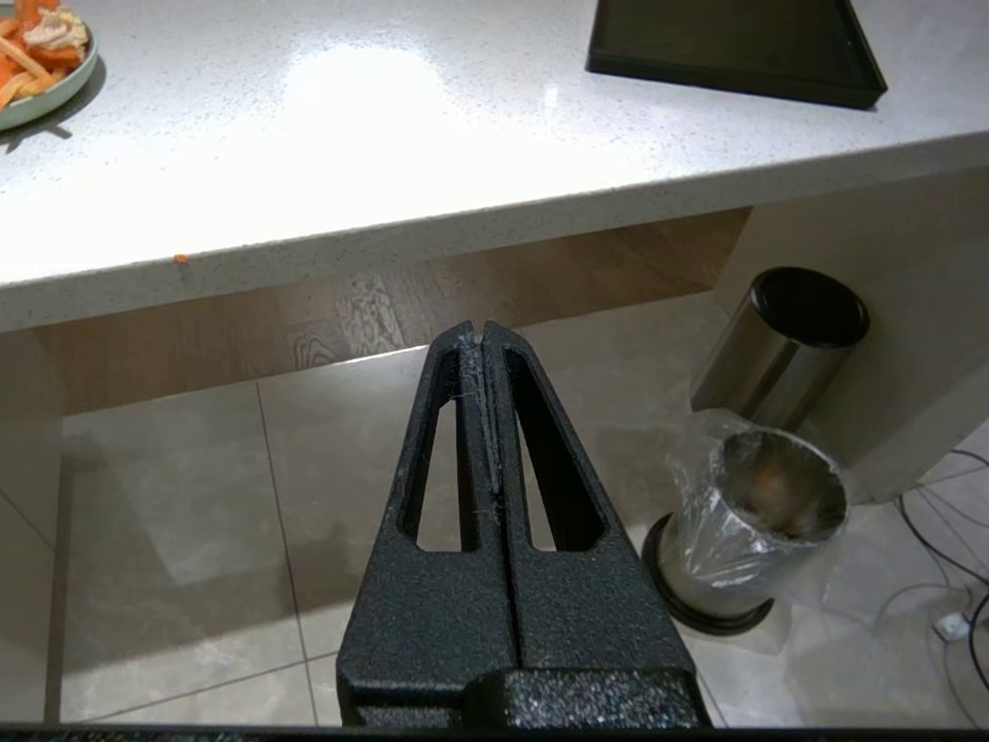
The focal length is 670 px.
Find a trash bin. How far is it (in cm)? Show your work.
Position in the image: (793, 333)
Edge pixels: (729, 323), (828, 382)
Size in pixels = √((828 − 729)² + (382 − 323)²) = 115 px
Actual size ≈ 20.0 cm
Distance from the camera = focal length × actual size / size in pixels = 670 × 20.0 / 115 = 116.5 cm
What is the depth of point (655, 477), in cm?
134.0
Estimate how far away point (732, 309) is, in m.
1.623
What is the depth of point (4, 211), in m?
0.441
